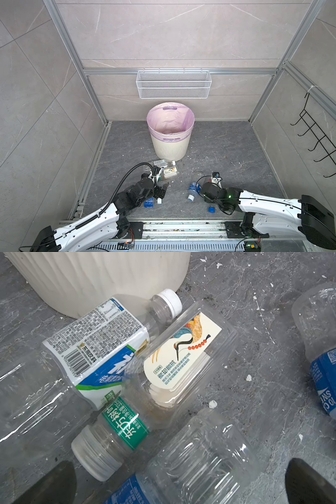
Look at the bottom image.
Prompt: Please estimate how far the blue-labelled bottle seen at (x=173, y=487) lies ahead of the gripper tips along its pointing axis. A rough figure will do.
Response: 3 cm

